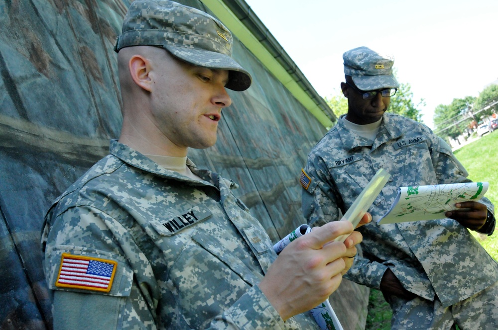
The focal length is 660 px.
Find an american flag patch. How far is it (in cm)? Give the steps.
Pixel: (86, 273)
Edges: (59, 271), (113, 275)
Span in pixels = √((113 − 59)² + (275 − 271)²) = 54 px
Physical span ≈ 8.4 cm
Distance = focal length × physical span / span in pixels = 660 × 8.4 / 54 = 102.7 cm
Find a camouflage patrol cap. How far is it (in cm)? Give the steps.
Pixel: (369, 69)
Edges: (342, 55), (399, 84)
Span in pixels = √((399 − 342)² + (84 − 55)²) = 64 px
Physical span ≈ 19.0 cm
Distance = focal length × physical span / span in pixels = 660 × 19.0 / 64 = 195.9 cm
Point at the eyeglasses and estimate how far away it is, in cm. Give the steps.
Pixel: (374, 92)
Edges: (345, 82), (395, 93)
Span in pixels = √((395 − 345)² + (93 − 82)²) = 51 px
Physical span ≈ 14.9 cm
Distance = focal length × physical span / span in pixels = 660 × 14.9 / 51 = 192.8 cm
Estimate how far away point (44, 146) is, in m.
1.38
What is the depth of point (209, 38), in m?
1.27
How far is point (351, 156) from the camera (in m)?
1.93
